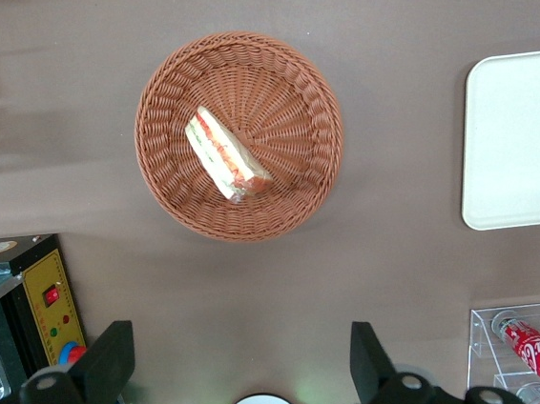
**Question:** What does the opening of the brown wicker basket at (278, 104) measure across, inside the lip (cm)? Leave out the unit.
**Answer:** 27.3

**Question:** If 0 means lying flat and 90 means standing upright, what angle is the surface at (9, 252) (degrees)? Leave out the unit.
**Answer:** 90

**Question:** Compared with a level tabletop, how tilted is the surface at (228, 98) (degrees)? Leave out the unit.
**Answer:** 4

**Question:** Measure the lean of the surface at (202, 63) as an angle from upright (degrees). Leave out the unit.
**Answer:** 27

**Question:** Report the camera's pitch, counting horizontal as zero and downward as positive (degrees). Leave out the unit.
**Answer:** 74

